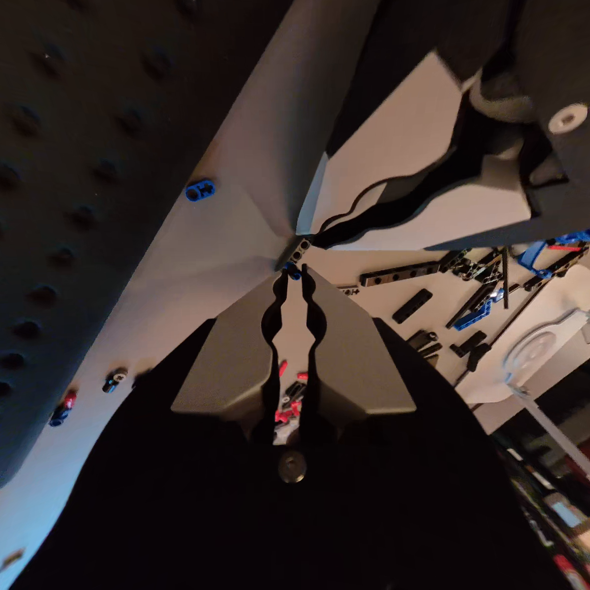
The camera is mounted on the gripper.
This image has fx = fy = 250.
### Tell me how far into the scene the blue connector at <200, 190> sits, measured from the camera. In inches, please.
approx. 5.0 in

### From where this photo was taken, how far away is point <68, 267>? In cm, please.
approx. 11.2 cm

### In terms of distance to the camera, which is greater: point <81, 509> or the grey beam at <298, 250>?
the grey beam at <298, 250>

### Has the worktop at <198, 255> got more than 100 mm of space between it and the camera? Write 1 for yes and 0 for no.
1

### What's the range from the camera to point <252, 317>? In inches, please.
approx. 3.7 in

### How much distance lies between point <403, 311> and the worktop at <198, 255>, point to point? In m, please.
approx. 0.175 m

